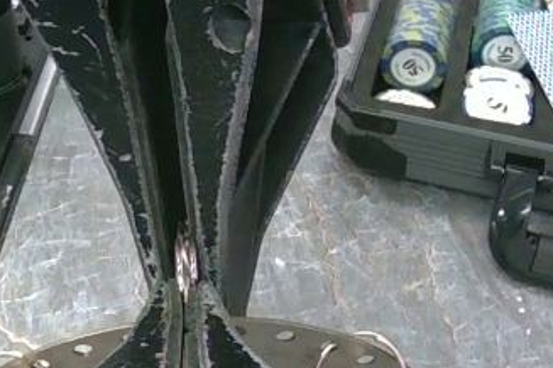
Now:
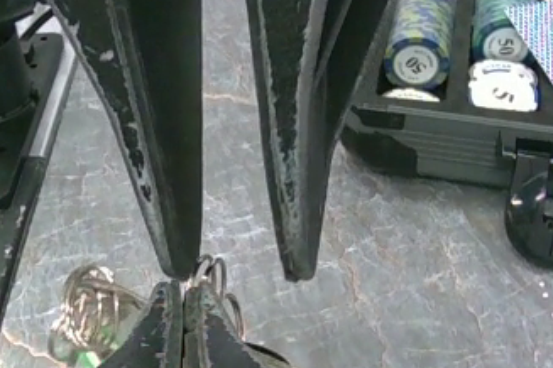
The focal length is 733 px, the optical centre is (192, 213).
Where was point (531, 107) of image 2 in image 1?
[524, 119]
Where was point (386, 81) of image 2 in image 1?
[382, 82]
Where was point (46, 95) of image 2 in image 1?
[39, 71]
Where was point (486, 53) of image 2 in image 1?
[484, 59]
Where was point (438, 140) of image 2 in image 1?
[428, 148]
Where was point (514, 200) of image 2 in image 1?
[500, 211]
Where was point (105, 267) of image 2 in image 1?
[88, 254]
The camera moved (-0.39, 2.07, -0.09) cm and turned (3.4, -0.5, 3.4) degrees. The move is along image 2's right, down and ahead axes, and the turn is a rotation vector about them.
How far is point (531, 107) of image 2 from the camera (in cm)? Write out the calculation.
Match in image 1: (524, 119)
Lens distortion: small
With the camera's turn undone = (524, 119) rotated by (-3.4, 0.5, -3.4) degrees = (525, 143)
Shift in y = 143 − 107 = 36 px
Pixels from centre = 143 − 213 = -70 px
Depth = (focal length × move down − pixels from centre × move ahead) ÷ shift = (733 × 2.07 − (-70) × (-0.09)) ÷ 36 = (1517.31 − 6.3) ÷ 36 = 1511.01 ÷ 36 = 42.0 cm
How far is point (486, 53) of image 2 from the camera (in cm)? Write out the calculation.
Match in image 1: (484, 59)
Lens distortion: small
With the camera's turn undone = (484, 59) rotated by (-3.4, 0.5, -3.4) degrees = (480, 86)
Shift in y = 86 − 53 = 33 px
Pixels from centre = 86 − 213 = -127 px
Depth = (focal length × move down − pixels from centre × move ahead) ÷ shift = (733 × 2.07 − (-127) × (-0.09)) ÷ 33 = (1517.31 − 11.43) ÷ 33 = 1505.88 ÷ 33 = 45.6 cm
